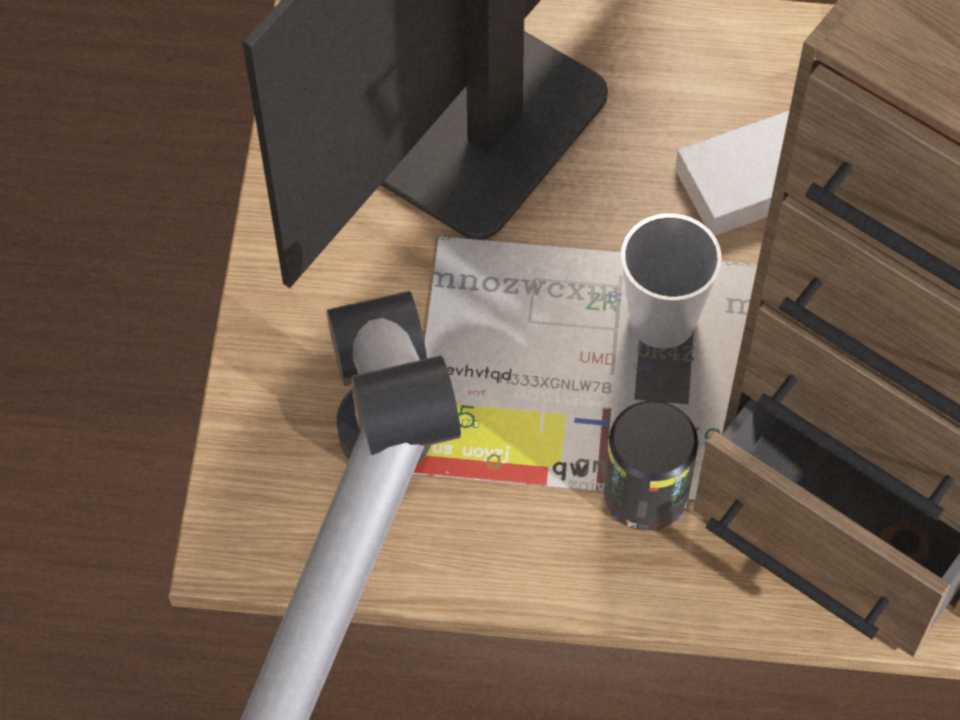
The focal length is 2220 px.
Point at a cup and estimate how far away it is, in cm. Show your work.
Location: (669, 271)
Endpoints: (637, 337), (688, 217)
Apparent span = √((688 - 637)² + (337 - 217)²) = 130 px
Real span ≈ 12.1 cm
Depth = focal length · real span / apparent span = 2220 · 12.1 / 130 = 206.6 cm
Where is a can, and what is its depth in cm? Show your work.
Location: (650, 465)
Endpoints: (607, 458), (692, 472)
Apparent span = √((692 - 607)² + (472 - 458)²) = 86 px
Real span ≈ 7.1 cm
Depth = focal length · real span / apparent span = 2220 · 7.1 / 86 = 183.3 cm
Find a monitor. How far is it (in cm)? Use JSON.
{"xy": [383, 97], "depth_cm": 187.2}
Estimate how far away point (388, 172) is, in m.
1.97
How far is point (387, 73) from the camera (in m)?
1.85
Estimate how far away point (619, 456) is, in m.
1.83
